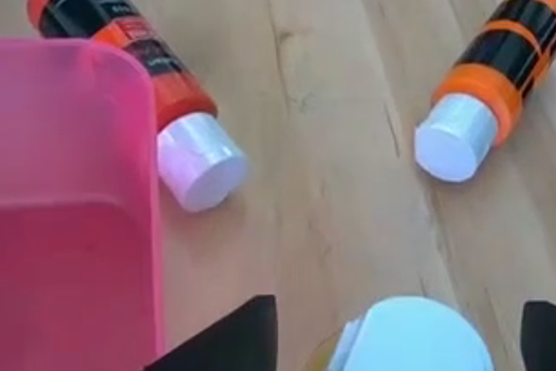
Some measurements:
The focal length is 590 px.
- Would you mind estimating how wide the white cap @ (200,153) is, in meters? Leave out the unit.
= 0.025
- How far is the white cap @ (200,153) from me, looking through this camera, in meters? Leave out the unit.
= 0.187
